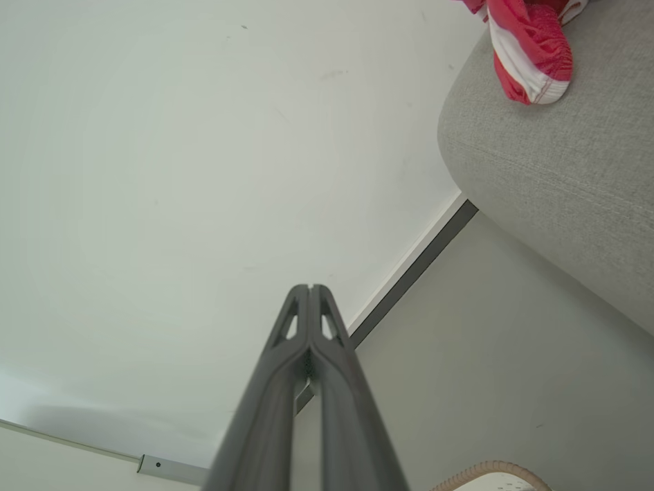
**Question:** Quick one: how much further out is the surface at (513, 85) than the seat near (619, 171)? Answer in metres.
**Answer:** 0.058

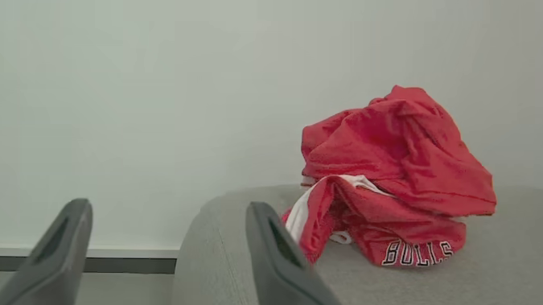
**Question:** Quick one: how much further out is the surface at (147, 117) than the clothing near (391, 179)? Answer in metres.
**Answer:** 0.324

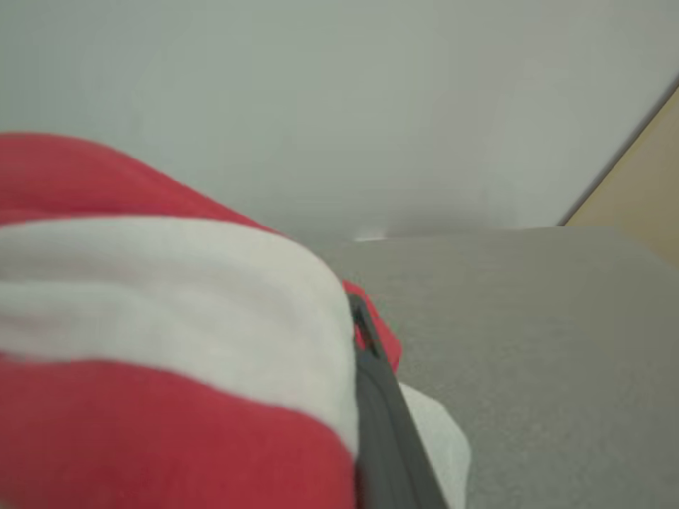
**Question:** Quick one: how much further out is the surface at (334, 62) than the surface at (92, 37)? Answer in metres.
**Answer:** 0.105

